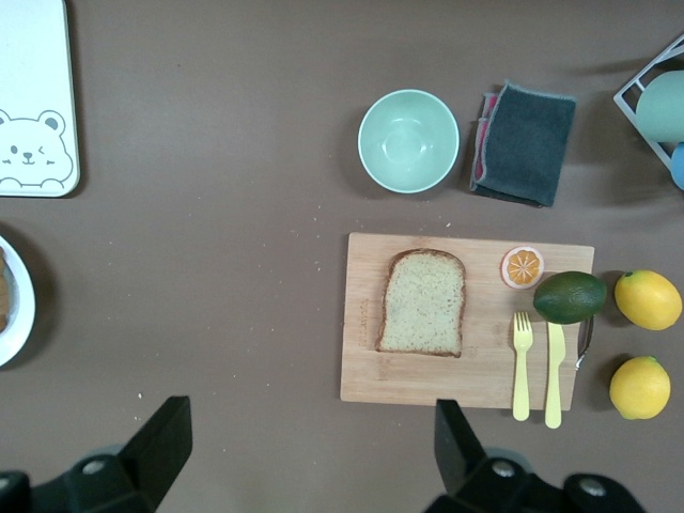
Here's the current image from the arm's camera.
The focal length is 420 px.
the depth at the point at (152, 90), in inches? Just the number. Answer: 21.0
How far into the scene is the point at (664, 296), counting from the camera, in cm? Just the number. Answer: 51.9
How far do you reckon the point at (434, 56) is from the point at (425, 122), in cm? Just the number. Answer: 9.1
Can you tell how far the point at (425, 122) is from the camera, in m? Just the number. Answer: 0.514
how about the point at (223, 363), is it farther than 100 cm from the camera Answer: no
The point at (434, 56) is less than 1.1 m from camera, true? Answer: yes
